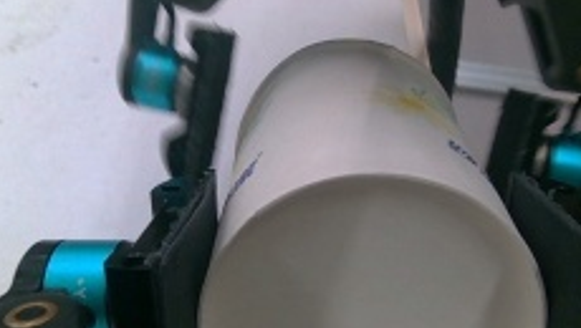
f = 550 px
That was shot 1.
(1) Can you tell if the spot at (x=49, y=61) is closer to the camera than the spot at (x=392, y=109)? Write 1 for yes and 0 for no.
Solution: 0
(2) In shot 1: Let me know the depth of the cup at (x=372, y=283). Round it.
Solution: 8 centimetres
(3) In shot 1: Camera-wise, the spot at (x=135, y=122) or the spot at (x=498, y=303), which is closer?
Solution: the spot at (x=498, y=303)
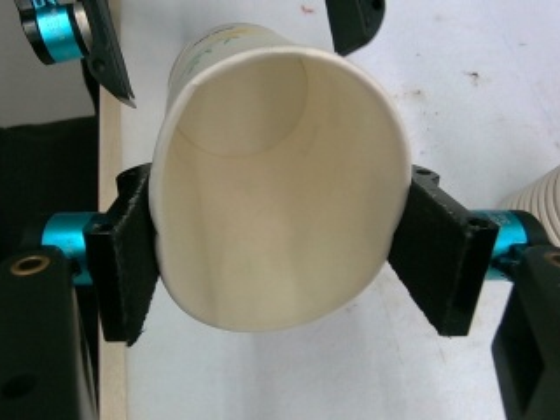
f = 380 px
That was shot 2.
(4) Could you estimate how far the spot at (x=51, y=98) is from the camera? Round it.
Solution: 96 centimetres
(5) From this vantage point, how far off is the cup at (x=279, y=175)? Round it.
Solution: 14 centimetres
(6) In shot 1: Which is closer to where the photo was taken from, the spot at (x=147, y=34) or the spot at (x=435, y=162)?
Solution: the spot at (x=435, y=162)
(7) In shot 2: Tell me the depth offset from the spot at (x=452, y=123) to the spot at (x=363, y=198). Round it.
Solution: -17 centimetres
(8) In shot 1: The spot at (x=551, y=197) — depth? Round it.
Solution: 9 centimetres
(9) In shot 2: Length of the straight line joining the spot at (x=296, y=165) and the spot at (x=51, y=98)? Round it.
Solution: 106 centimetres
